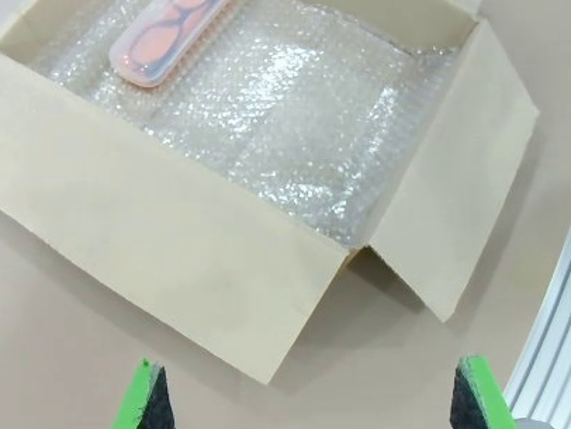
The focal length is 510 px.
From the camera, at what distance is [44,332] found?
40.6 centimetres

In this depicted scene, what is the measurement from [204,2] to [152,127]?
0.142m

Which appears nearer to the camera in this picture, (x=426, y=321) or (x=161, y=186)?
(x=161, y=186)

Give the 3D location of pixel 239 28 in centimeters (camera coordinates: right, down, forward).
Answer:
(-4.7, -19.1, 50.0)

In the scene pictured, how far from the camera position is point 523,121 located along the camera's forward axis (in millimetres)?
448

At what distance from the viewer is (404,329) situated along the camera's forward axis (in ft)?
1.409

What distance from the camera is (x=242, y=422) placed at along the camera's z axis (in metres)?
0.398

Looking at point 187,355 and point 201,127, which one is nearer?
point 187,355

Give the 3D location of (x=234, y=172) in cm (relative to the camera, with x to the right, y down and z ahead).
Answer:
(-4.6, -3.8, 45.2)

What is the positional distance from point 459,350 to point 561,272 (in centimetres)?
29.1

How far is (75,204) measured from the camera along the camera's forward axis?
38.8 cm

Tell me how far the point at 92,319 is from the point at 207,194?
6.44 inches

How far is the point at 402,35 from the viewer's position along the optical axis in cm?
48.8

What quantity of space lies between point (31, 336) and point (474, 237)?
393 mm

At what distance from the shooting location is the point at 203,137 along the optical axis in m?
0.460

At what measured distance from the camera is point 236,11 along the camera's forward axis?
0.506m

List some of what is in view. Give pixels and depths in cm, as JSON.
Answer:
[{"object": "tan tabletop", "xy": [23, 352], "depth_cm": 40.0}, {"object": "open brown cardboard box", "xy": [165, 225], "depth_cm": 37.1}]

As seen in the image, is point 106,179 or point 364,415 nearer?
point 106,179
